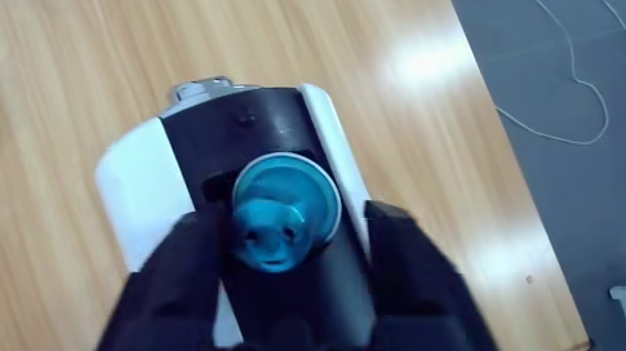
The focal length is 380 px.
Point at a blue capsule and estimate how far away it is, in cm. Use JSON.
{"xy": [278, 218], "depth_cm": 10.3}
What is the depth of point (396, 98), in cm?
41.5
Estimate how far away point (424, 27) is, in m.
0.440
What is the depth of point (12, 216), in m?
0.291
